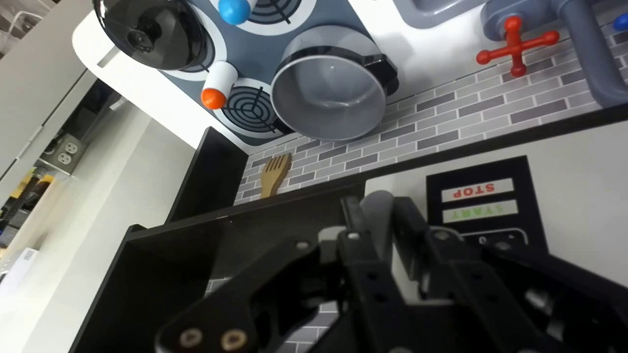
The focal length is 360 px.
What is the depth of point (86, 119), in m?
1.140
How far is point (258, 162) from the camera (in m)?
0.571
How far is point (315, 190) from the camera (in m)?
0.263
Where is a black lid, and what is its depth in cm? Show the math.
Position in the image: (153, 28)
Opposite edges: (107, 34), (203, 34)
Apparent size = 203 − 107 = 96 px
Real size ≈ 10.9 cm
Depth = focal length × real size ÷ apparent size = 360 × 10.9 ÷ 96 = 40.9 cm
